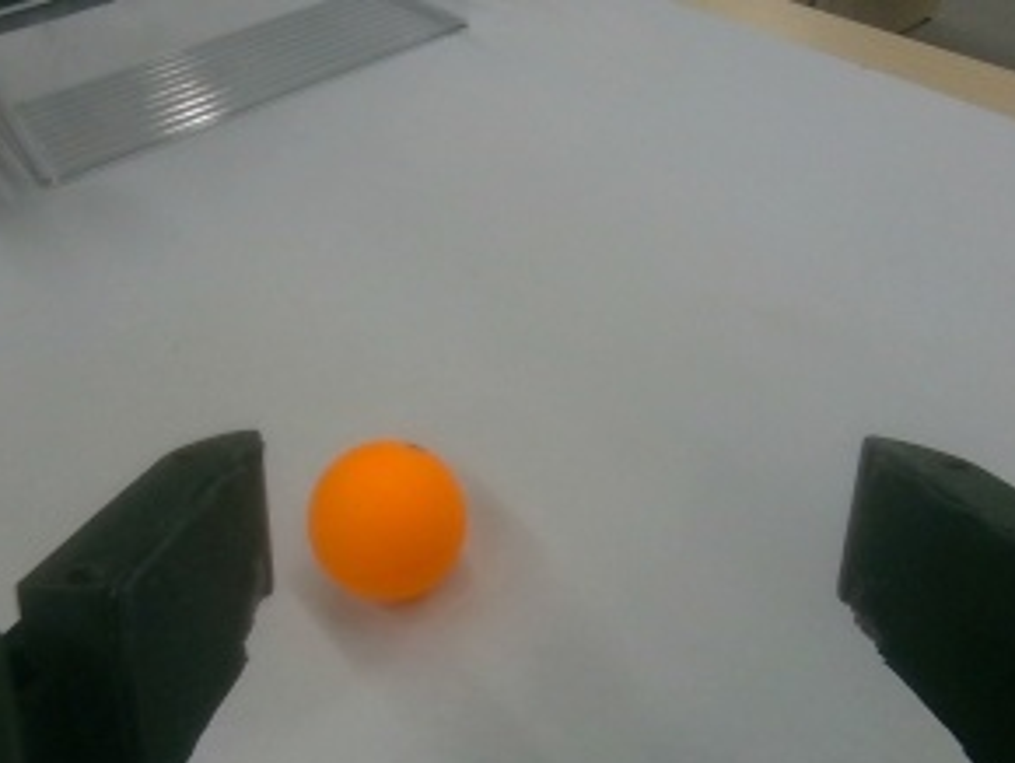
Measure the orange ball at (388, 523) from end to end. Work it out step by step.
Actual size: about 3.8 cm
Opposite edges: (388, 442), (388, 600)
Size in the image = 600 - 442 = 158 px
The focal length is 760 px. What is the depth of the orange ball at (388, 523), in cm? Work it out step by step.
Distance from the camera = focal length * actual size / size in the image = 760 * 3.8 / 158 = 18.3 cm
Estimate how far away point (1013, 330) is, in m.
0.262
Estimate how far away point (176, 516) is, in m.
0.075
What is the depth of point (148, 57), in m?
0.429
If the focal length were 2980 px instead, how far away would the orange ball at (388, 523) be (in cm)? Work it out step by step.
Distance from the camera = focal length * actual size / size in the image = 2980 * 3.8 / 158 = 71.7 cm
